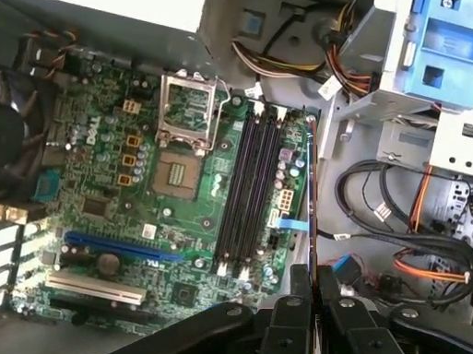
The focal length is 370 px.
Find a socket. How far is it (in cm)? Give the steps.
Pixel: (186, 160)
Edges: (156, 169), (199, 177)
Size in pixels = √((199 - 156)² + (177 - 169)²) = 44 px
True size ≈ 4.1 cm
Distance = focal length × true size / size in pixels = 370 × 4.1 / 44 = 34.5 cm
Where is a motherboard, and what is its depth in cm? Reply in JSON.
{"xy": [103, 170], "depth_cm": 33.7}
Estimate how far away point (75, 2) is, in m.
0.196
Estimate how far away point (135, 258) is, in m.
0.341
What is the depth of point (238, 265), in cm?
33.4
